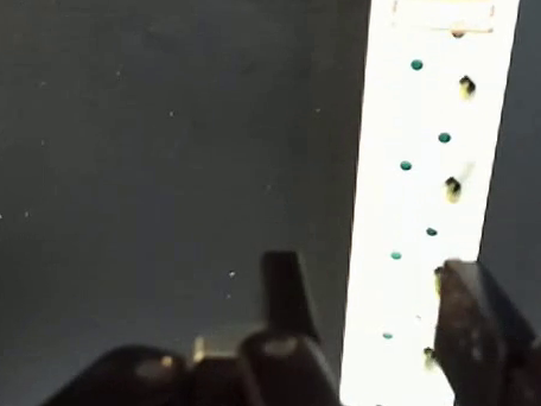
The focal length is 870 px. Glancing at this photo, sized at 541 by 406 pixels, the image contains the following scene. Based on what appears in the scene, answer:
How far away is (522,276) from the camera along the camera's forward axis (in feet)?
1.30

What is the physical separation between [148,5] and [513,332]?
0.27 m

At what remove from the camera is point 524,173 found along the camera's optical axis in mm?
371

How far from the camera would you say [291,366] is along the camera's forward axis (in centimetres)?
12.3

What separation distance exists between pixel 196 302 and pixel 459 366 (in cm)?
28.7

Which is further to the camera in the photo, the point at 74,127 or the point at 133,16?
the point at 74,127

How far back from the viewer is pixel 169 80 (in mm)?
381

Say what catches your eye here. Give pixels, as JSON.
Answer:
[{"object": "extension cord", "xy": [436, 108]}]

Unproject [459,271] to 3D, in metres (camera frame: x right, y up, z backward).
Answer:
(0.035, -0.013, -0.163)

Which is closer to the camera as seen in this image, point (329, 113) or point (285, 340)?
point (285, 340)

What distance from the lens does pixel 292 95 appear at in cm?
37.4

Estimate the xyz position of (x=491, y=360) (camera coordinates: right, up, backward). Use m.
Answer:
(0.035, -0.025, -0.140)

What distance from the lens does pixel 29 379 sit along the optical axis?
1.592 ft

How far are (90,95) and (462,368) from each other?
27.2 cm

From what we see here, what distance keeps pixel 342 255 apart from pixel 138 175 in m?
0.10

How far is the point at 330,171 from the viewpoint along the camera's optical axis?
0.39 metres

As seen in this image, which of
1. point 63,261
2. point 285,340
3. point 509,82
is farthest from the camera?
point 63,261

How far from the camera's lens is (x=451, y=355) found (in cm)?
16.6
